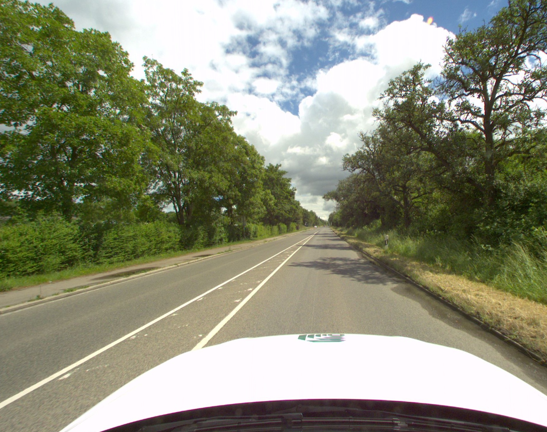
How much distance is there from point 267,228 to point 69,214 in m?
38.5

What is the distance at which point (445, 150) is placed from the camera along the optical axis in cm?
940

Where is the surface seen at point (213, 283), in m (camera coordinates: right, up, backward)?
(-1.61, -1.90, -8.38)

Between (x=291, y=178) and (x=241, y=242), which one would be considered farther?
(x=291, y=178)

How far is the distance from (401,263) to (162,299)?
6.96 m

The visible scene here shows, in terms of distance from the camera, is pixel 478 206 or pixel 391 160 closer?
pixel 478 206

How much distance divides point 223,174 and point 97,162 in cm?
1283

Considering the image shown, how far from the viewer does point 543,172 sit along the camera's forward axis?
365 inches

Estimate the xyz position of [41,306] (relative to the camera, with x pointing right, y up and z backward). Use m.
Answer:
(-5.15, -2.06, -7.36)

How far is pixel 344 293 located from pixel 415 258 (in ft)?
22.7

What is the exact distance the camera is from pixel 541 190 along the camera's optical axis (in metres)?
8.49

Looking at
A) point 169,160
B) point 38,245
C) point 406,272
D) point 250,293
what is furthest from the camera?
point 169,160

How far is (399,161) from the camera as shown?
1826 centimetres

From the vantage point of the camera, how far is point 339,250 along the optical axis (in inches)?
693

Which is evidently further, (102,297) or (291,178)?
(291,178)

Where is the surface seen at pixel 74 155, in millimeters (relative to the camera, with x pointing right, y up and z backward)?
(-9691, 2957, -16182)

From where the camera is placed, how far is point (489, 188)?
963 cm

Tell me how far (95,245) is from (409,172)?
55.6ft

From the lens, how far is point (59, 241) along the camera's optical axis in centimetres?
1284

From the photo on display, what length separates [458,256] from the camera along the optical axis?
8.90 meters

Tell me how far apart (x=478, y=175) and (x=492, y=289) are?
25.1ft

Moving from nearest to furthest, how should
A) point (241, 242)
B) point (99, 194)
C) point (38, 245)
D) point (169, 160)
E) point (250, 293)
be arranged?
1. point (250, 293)
2. point (38, 245)
3. point (99, 194)
4. point (169, 160)
5. point (241, 242)

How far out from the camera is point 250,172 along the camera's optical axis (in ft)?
100
